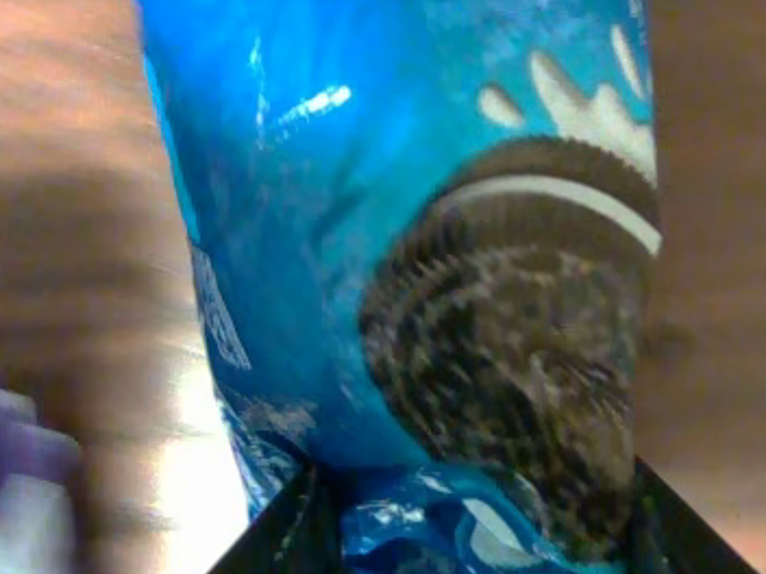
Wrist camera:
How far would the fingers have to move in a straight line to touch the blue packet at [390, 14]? 6.6 centimeters
